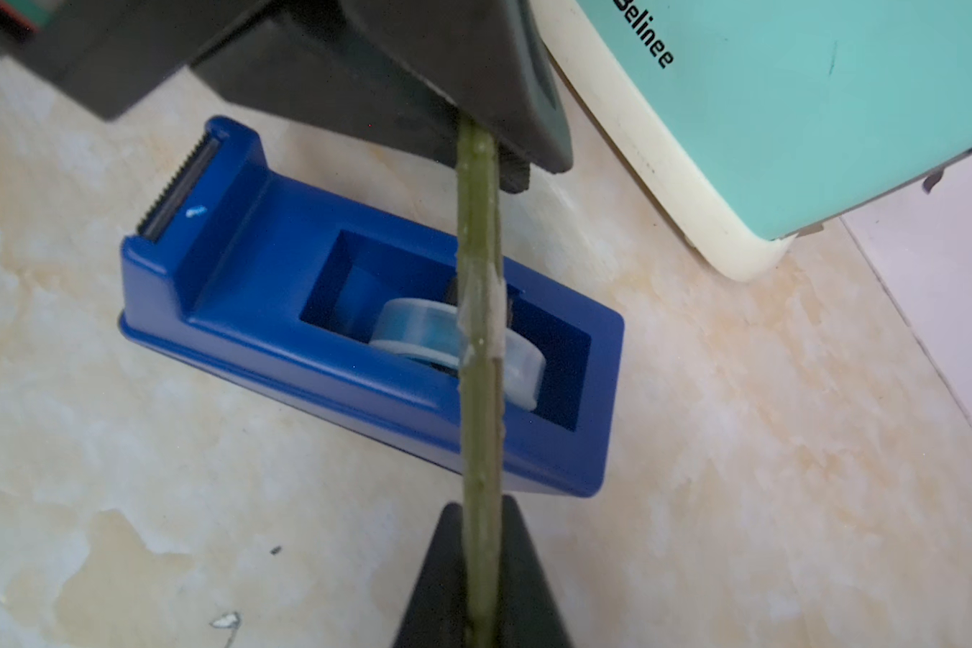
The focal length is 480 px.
pointing at the tape roll: required horizontal and vertical move
(in mm) Just the number. Use signs: + is left and up.
=> 19, 8
After a 20 millimetres push forward along its pointing axis, is the end effector still shy of the tape roll?
=> yes
